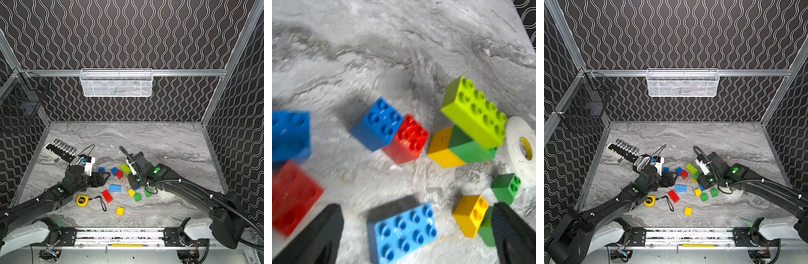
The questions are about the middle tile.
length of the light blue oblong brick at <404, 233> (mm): 61
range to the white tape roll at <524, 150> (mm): 388
